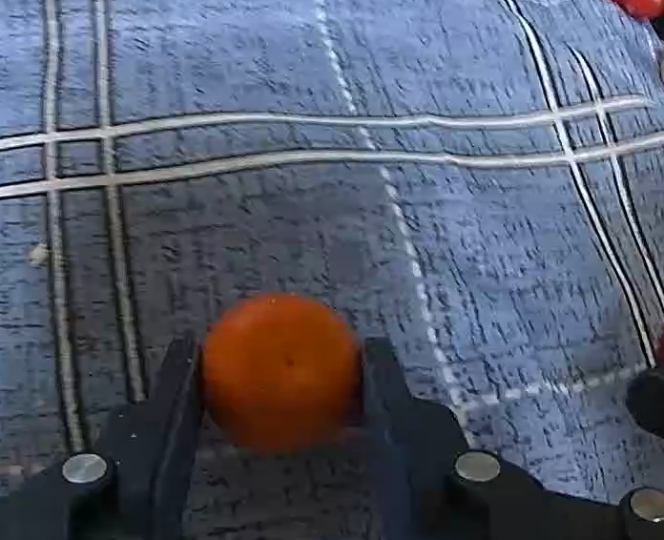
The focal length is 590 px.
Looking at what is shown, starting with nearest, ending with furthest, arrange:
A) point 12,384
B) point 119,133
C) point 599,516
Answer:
point 599,516
point 12,384
point 119,133

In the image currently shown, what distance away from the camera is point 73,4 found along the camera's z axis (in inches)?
6.25

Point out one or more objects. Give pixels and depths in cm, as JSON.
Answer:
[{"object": "round orange tangerine", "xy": [281, 371], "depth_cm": 11.1}]

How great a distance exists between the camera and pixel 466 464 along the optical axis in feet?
0.270

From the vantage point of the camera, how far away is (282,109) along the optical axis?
16.1 cm

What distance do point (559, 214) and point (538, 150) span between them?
22 millimetres

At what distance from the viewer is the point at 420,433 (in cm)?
9.2

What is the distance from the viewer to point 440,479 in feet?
0.268

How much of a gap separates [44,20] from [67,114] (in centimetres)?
3.9

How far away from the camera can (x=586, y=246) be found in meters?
0.163

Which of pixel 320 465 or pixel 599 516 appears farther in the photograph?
pixel 320 465

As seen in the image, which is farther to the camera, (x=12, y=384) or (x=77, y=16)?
(x=77, y=16)

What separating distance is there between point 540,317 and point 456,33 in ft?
0.326

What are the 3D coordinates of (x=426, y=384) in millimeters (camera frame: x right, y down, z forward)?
(23, 28, 138)

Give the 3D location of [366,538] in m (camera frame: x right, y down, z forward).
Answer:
(0.009, 0.060, 0.122)

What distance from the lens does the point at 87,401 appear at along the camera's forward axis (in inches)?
4.74

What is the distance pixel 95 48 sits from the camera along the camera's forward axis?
155 mm

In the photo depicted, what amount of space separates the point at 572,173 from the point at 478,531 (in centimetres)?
13.1
